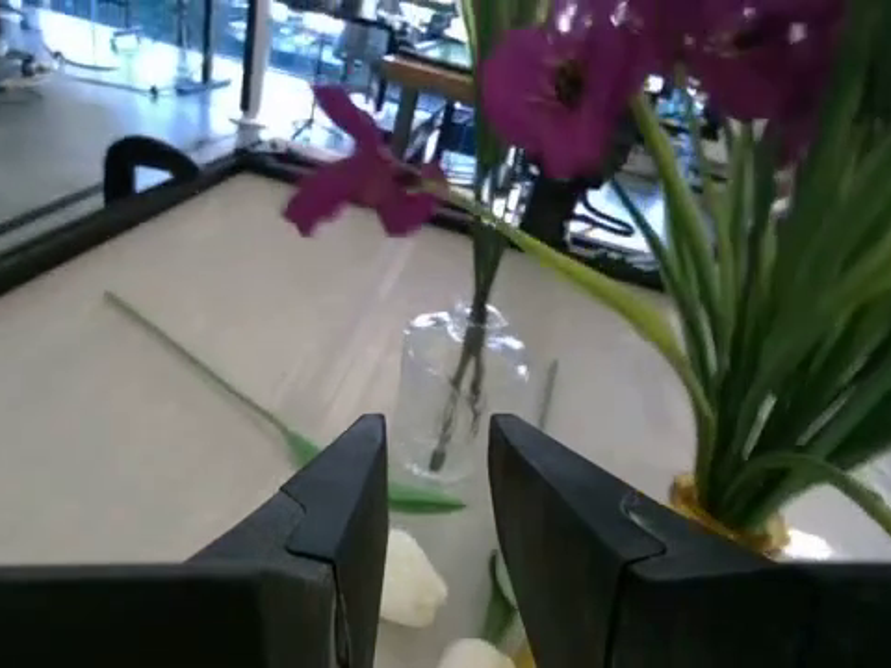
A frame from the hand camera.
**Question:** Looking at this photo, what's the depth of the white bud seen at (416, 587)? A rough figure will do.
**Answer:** 28 centimeters

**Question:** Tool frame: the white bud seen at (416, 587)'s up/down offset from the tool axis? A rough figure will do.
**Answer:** down by 15 centimeters

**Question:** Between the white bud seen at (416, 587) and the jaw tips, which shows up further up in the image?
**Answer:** the jaw tips

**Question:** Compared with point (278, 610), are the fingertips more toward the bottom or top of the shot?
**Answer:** top

